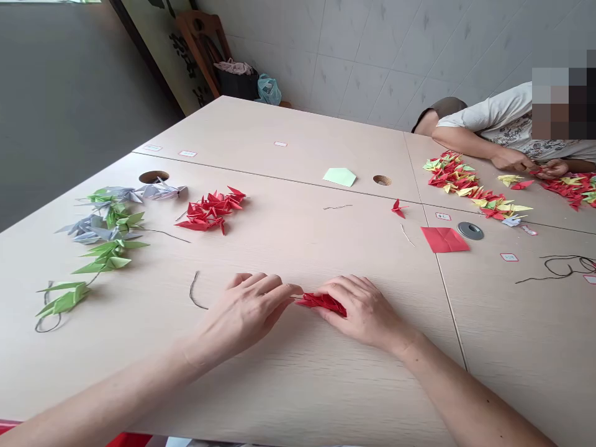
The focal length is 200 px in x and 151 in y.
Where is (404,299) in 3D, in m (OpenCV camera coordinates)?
(0.178, 0.167, 0.308)

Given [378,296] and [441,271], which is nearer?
[378,296]

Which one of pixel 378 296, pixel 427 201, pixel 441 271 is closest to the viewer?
pixel 378 296

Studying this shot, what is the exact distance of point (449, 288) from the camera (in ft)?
1.078

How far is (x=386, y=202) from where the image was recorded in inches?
18.28

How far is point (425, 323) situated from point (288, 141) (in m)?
0.654

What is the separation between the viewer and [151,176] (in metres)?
0.460

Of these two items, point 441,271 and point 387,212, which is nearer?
point 441,271

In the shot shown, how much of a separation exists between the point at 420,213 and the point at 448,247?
12.0 cm

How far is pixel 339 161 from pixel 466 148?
20.59 inches

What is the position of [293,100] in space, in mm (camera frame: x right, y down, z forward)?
(-22, -1301, 1573)

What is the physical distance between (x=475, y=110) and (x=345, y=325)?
0.974 meters

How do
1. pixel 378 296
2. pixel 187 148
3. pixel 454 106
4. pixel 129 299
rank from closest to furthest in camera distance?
pixel 378 296
pixel 129 299
pixel 187 148
pixel 454 106

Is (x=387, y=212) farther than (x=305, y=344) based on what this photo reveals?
Yes

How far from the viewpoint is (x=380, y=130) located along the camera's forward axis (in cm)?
72.0

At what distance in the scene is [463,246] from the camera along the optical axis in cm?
38.7

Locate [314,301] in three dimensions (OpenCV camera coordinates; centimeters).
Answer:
(2.5, 15.0, 28.2)

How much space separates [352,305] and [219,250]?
0.790ft

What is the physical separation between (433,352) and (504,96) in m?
0.990

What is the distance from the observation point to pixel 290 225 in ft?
1.281

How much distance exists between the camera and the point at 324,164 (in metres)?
0.542

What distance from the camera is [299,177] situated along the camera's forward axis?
49.6cm

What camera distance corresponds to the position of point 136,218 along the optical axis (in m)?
0.373
